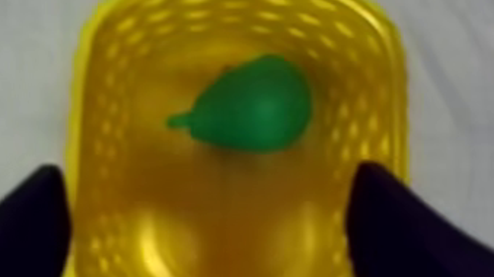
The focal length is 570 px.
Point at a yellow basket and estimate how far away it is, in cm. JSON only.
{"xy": [209, 248], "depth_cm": 36.3}
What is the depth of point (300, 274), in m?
0.362
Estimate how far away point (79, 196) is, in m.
0.269
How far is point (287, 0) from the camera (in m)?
0.318
